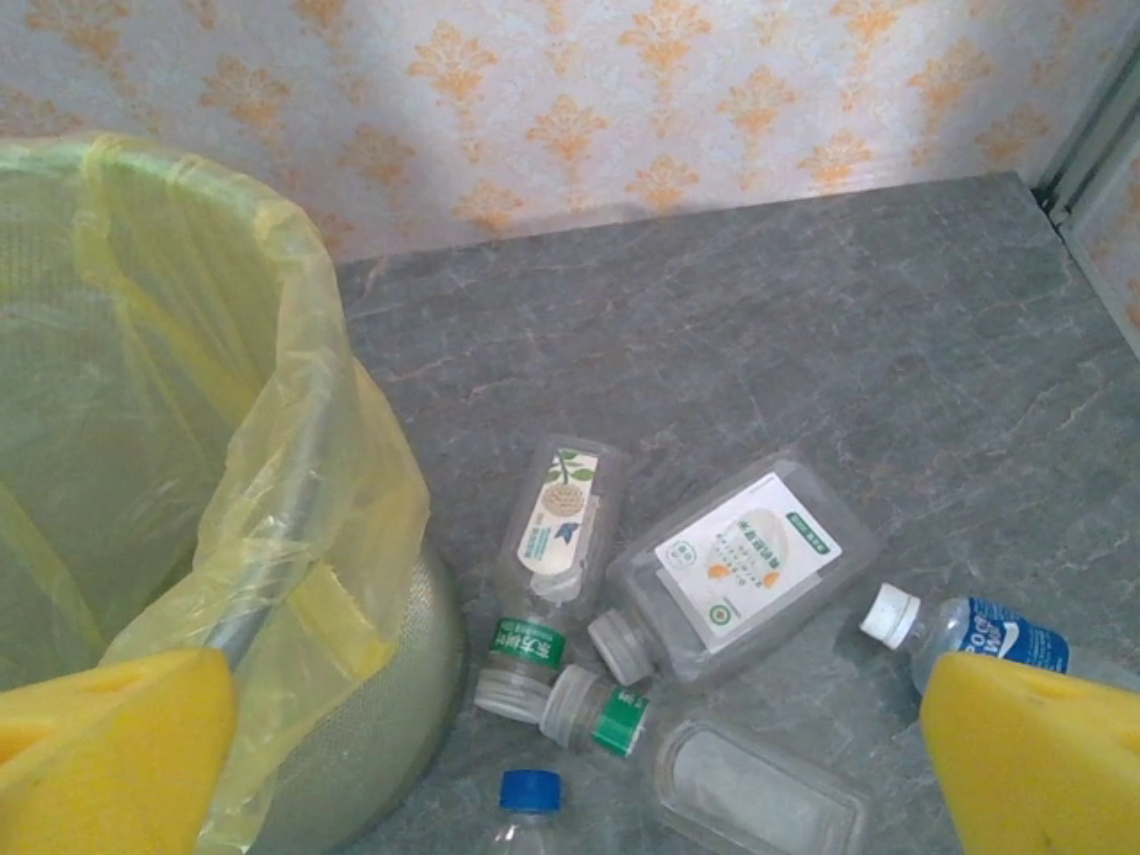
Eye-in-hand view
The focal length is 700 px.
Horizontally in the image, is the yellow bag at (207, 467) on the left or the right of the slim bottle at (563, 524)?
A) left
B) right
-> A) left
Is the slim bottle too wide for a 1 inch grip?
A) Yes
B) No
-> A) Yes
